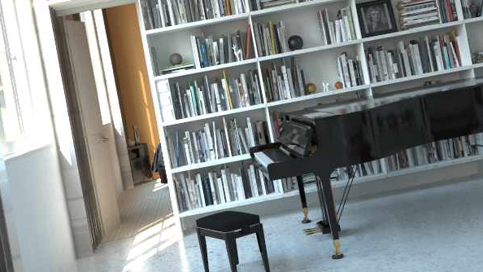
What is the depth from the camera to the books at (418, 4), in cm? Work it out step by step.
Opposite edges: (396, 7), (435, 0)
Real size across the line of sight ≈ 32.6 cm
Size in the image = sqrt((435 - 396)^2 + (7 - 0)^2) = 40 px
Focal length ≈ 720 px
Distance from the camera = focal length * real size / size in the image = 720 * 32.6 / 40 = 586.8 cm
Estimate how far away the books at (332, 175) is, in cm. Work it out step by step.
Opposite edges: (303, 174), (338, 174)
Real size across the line of sight ≈ 28.3 cm
Size in the image = 338 - 303 = 35 px
Distance from the camera = focal length * real size / size in the image = 720 * 28.3 / 35 = 582.2 cm
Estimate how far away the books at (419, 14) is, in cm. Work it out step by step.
Opposite edges: (399, 15), (438, 13)
Real size across the line of sight ≈ 32.5 cm
Size in the image = sqrt((438 - 399)^2 + (15 - 13)^2) = 39 px
Distance from the camera = focal length * real size / size in the image = 720 * 32.5 / 39 = 600.0 cm
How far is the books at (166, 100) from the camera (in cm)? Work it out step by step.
Opposite edges: (161, 79), (168, 120)
Real size across the line of sight ≈ 33.3 cm
Size in the image = sqrt((168 - 161)^2 + (120 - 79)^2) = 42 px
Distance from the camera = focal length * real size / size in the image = 720 * 33.3 / 42 = 570.9 cm
